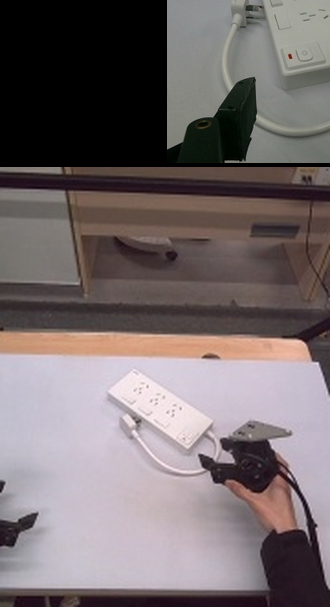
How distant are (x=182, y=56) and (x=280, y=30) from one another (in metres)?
0.124

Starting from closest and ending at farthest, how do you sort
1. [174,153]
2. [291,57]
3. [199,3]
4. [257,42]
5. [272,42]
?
1. [174,153]
2. [291,57]
3. [272,42]
4. [257,42]
5. [199,3]

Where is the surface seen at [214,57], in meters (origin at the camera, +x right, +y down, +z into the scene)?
(-0.040, -0.028, 0.226)

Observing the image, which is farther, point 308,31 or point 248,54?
point 248,54

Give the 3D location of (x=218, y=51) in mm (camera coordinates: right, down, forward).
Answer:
(-36, -37, 231)

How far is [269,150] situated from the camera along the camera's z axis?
15.0cm

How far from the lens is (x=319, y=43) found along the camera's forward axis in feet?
0.567

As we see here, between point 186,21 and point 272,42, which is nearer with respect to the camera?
point 272,42

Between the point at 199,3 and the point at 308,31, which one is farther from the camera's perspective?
the point at 199,3

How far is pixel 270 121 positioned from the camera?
0.515ft

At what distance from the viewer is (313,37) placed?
0.179 meters

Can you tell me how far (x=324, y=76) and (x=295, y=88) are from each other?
0.031 metres

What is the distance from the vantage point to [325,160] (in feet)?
0.441

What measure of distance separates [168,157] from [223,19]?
22.9cm

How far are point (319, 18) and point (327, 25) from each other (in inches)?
0.56

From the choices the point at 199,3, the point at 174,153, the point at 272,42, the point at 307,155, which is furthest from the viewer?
the point at 199,3

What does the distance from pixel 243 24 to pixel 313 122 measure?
0.157m

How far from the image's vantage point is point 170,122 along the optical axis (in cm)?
18.6

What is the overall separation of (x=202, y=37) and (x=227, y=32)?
0.033 meters

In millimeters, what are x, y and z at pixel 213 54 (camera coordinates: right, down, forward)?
(-41, -33, 230)

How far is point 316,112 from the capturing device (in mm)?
158

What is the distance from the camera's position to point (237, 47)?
0.750 feet

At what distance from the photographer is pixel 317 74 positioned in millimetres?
163
